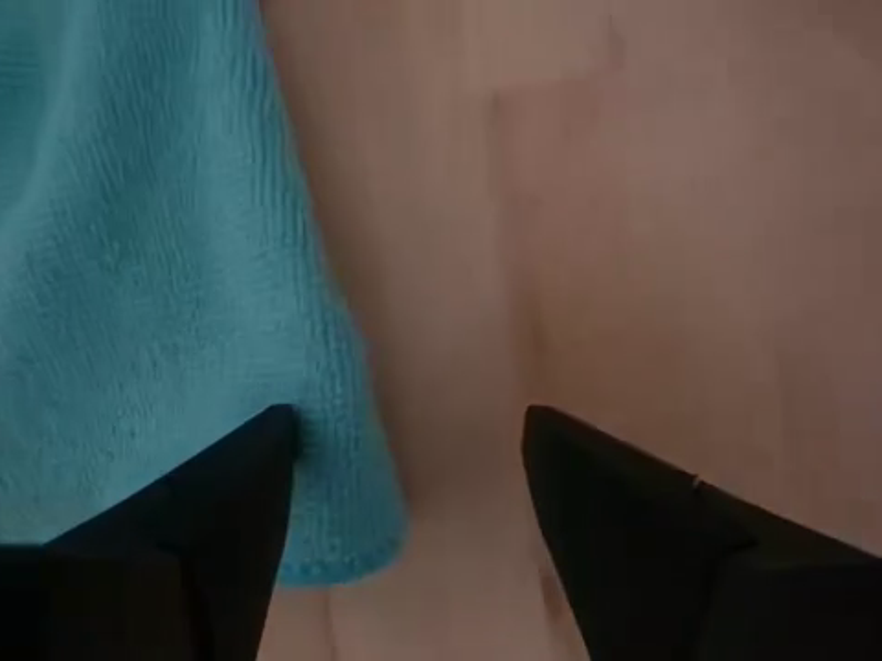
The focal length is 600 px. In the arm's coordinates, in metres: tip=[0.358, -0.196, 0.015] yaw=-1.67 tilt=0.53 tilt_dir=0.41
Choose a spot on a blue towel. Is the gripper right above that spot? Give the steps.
Blue towel: at (57, 300)
Where the gripper would land: (436, 434)
Offset right in the picture: about -0.076 m
Offset up in the picture: about 0.029 m
Picture right, in the arm's axes = (cos(yaw), sin(yaw)) = (cos(-1.67), sin(-1.67)) = (-0.099, -0.995)
Picture up, in the arm's axes = (-sin(yaw), cos(yaw)) = (0.995, -0.099)
Move = offset right * picture right + offset up * picture up = -0.076 * (-0.099, -0.995) + 0.029 * (0.995, -0.099) = (0.036, 0.073) m
New position = tip + move = (0.358, -0.196) + (0.036, 0.073) = (0.394, -0.123) m
Distance to move = sqrt(0.036^2 + 0.073^2) = 0.081 m
Lined up (within 0.02 m)? 0.081 >= 0.02, so no
